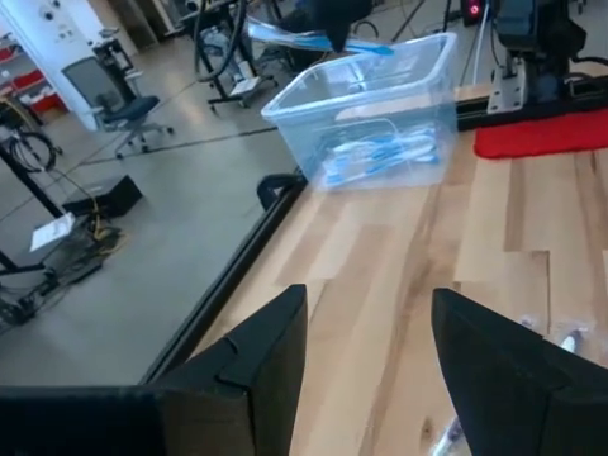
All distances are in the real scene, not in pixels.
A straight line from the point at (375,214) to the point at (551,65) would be 1.0 feet long.
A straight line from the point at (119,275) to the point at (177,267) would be 1.5 feet long.
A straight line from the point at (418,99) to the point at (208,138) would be 12.0 feet long.
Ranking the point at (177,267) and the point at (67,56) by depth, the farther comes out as the point at (67,56).
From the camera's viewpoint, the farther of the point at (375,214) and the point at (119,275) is the point at (119,275).
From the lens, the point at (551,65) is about 1.8 feet away.
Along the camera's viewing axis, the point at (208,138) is 12.9 feet out.
